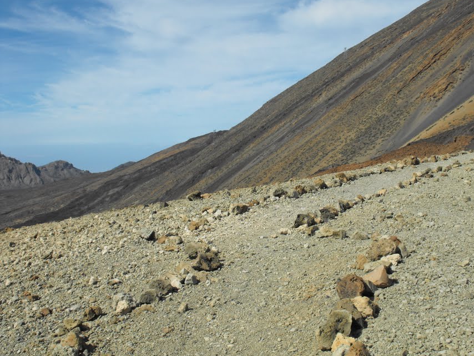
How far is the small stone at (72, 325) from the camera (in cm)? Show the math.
Endpoints: (62, 323), (81, 323)
Real size: about 32.2 cm
Apparent size = 81 - 62 = 19 px
Focal length: about 450 px
Distance from the camera = focal length * real size / apparent size = 450 * 32.2 / 19 = 762.6 cm
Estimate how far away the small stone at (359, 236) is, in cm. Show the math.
Endpoints: (351, 236), (368, 236)
Real size: about 37.2 cm
Apparent size = 368 - 351 = 17 px
Distance from the camera = focal length * real size / apparent size = 450 * 37.2 / 17 = 984.7 cm
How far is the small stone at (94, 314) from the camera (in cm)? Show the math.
Endpoints: (83, 313), (102, 313)
Real size: about 34.0 cm
Apparent size = 102 - 83 = 19 px
Distance from the camera = focal length * real size / apparent size = 450 * 34.0 / 19 = 805.3 cm
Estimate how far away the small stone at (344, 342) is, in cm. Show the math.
Endpoints: (332, 342), (354, 342)
Real size: about 28.7 cm
Apparent size = 354 - 332 = 22 px
Distance from the camera = focal length * real size / apparent size = 450 * 28.7 / 22 = 587.0 cm
